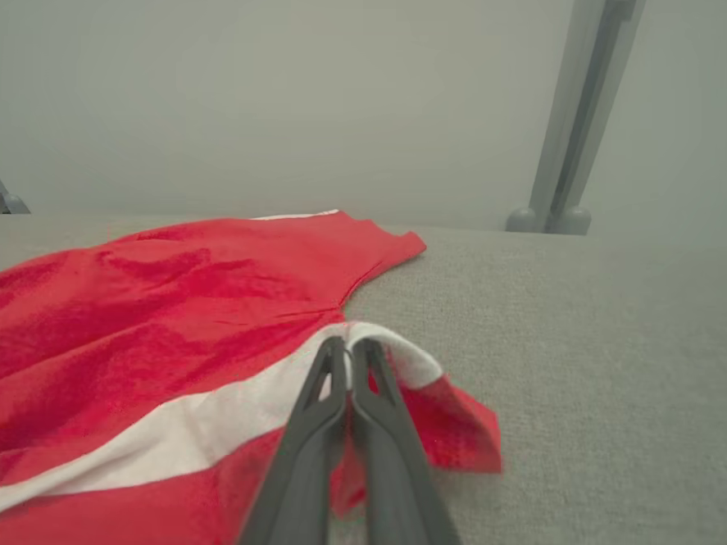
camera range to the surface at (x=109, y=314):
22 centimeters
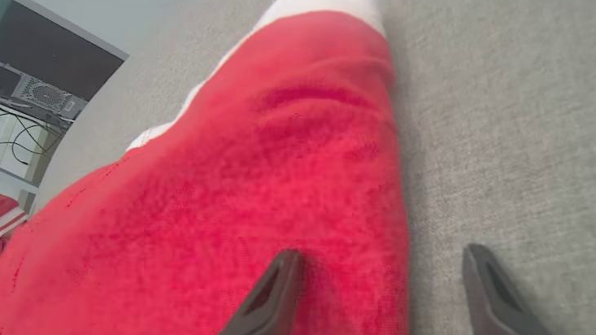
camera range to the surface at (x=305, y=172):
10 centimeters
